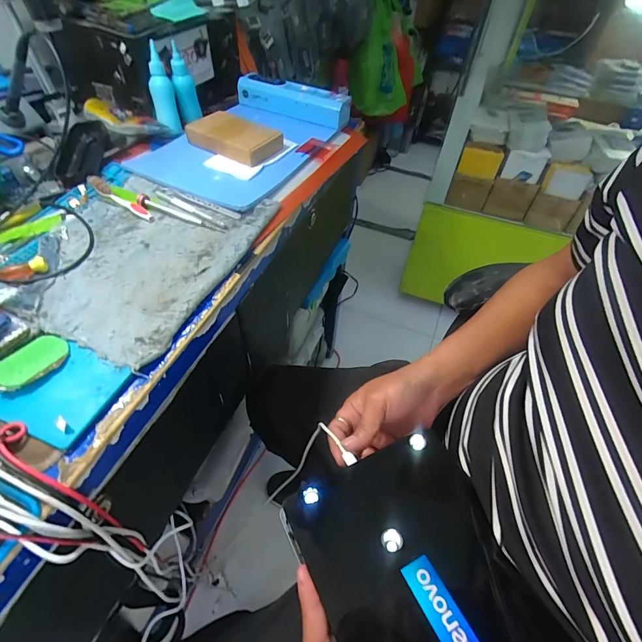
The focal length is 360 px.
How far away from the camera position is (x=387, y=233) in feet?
5.85

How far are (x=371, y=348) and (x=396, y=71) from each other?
59.15 inches

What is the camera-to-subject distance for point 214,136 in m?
0.54

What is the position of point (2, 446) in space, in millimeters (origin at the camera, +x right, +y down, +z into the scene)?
(-235, 93, 266)

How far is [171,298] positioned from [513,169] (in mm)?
1031

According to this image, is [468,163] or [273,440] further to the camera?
[468,163]

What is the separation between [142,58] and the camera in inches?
20.48

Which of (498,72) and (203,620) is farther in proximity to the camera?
(498,72)

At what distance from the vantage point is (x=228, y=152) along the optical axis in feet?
1.79

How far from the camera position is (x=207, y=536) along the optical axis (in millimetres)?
859

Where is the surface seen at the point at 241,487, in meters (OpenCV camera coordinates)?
(-0.210, 0.436, 0.948)

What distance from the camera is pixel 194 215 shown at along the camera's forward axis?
1.510 feet

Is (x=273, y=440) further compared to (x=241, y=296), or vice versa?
(x=273, y=440)

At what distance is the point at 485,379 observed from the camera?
1.253 feet

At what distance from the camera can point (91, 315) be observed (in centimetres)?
35.3

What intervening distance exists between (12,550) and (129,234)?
32.7cm

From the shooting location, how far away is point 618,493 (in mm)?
252

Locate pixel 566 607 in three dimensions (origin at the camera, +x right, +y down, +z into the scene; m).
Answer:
(0.169, 0.197, 0.248)

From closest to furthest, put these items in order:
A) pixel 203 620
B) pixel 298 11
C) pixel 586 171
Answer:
1. pixel 203 620
2. pixel 586 171
3. pixel 298 11

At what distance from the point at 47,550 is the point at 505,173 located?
3.971ft

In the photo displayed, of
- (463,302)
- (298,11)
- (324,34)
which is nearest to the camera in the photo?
(463,302)

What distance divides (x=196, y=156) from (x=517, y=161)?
2.892 feet

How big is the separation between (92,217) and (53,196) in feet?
0.25
